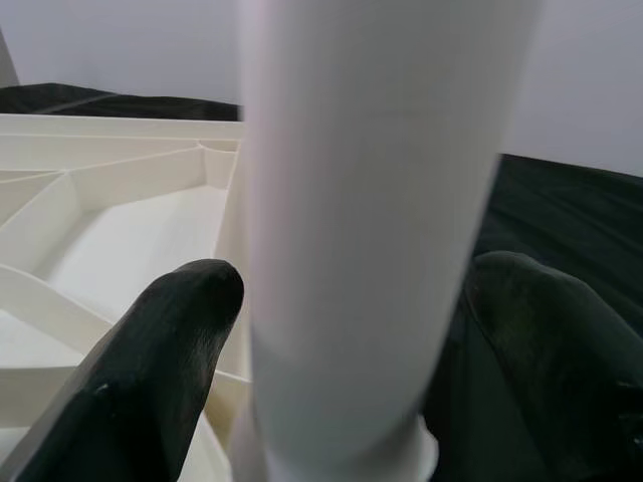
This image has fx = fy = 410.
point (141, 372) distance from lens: 6.1 cm
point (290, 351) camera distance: 7.3 cm
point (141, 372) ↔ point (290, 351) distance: 2.5 cm
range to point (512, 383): 8.6 cm
